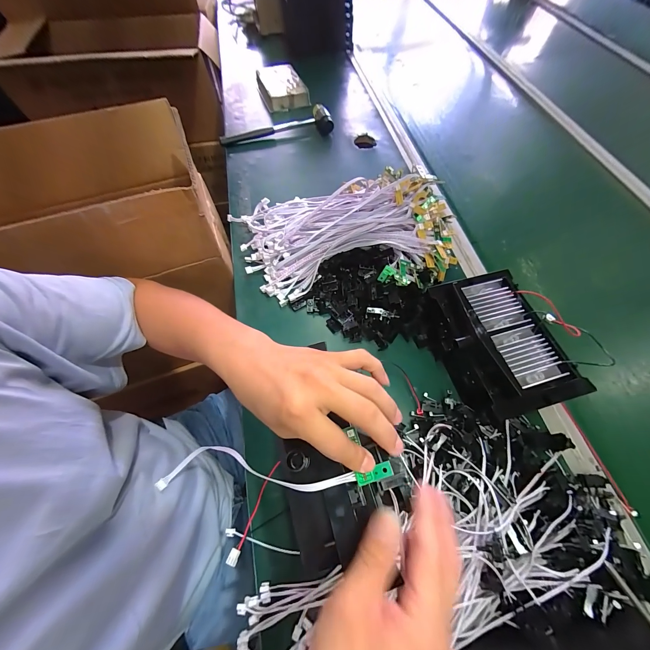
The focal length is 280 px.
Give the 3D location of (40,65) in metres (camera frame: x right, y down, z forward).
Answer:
(-0.870, -0.792, 0.845)

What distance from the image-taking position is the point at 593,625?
0.811ft

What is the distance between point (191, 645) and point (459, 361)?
579 millimetres

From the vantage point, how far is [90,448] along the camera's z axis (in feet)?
0.770

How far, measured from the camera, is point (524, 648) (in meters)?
0.243

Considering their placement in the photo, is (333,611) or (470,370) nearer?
(333,611)

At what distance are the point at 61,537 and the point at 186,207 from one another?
337mm

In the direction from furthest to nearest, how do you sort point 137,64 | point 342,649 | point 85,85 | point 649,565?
point 85,85 → point 137,64 → point 649,565 → point 342,649

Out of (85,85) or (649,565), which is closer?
(649,565)

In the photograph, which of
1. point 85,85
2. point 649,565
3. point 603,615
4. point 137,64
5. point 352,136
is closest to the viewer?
point 603,615

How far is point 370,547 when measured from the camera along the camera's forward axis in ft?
0.579

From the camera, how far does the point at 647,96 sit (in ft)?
3.025

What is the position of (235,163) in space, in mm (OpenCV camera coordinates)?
(-202, -363, 622)

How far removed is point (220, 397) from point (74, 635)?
0.429 meters

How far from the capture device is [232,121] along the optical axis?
713 millimetres

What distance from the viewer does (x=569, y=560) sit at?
0.269m

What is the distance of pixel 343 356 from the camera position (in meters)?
0.234

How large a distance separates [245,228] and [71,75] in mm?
928

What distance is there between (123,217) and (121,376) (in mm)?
193

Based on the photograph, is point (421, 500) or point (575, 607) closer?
point (421, 500)

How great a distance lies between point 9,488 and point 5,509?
1.2 centimetres

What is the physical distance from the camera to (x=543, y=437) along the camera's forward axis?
35.5cm

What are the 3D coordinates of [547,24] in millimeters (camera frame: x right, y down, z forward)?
(1278, -1721, 1585)
